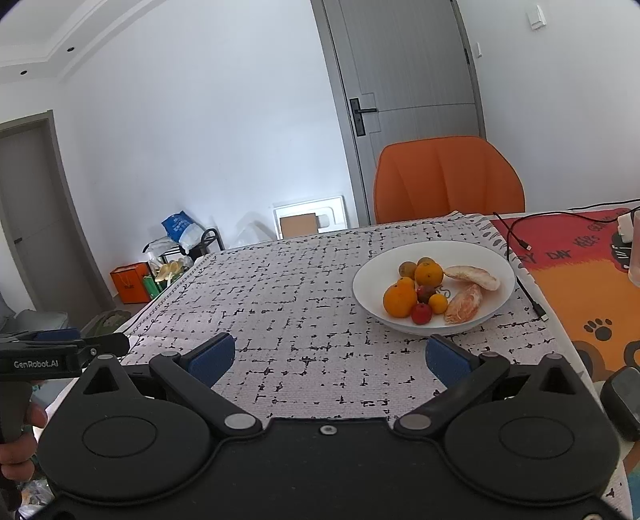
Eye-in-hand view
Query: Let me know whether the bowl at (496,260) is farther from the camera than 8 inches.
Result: yes
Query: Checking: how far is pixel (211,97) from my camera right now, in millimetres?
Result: approximately 1636 millimetres
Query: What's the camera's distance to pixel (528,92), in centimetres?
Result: approximately 88.8 centimetres
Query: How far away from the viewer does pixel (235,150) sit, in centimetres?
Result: approximately 178.2 centimetres
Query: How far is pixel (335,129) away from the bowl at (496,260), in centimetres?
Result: approximately 154.2 centimetres
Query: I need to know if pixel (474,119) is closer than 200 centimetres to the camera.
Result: yes
